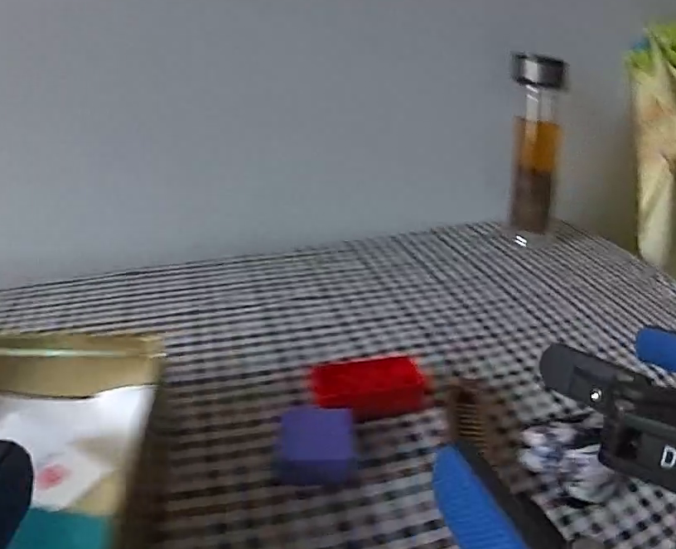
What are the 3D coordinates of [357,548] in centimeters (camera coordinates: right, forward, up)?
(1.3, 20.0, -11.9)

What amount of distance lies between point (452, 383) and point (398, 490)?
0.081 meters

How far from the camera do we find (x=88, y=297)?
41.0cm

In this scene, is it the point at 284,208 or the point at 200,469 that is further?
the point at 284,208

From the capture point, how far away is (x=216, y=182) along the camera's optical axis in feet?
1.574

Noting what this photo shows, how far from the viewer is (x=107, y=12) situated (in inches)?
14.90

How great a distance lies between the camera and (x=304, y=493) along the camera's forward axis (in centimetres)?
22.9

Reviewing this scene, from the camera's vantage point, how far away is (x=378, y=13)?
47.3 centimetres

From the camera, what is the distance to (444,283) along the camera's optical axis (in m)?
0.461

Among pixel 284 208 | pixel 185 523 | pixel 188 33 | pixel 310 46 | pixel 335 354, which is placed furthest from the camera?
pixel 284 208

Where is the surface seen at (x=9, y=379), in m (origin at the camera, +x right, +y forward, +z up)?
(-0.197, 0.255, -0.064)

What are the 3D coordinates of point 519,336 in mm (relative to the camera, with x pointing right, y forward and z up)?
(144, 376, -46)

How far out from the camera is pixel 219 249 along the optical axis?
1.662ft

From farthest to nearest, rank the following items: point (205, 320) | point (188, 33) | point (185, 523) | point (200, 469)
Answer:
point (188, 33) → point (205, 320) → point (200, 469) → point (185, 523)

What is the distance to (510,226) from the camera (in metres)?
0.584

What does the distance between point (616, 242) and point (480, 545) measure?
0.787 meters

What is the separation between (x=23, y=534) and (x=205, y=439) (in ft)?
0.430

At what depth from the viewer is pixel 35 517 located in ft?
0.465

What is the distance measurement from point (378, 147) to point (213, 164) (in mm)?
175

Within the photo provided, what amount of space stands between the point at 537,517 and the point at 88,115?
462mm

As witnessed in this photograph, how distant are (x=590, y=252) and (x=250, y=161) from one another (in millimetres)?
408

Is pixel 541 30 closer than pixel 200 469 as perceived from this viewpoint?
No
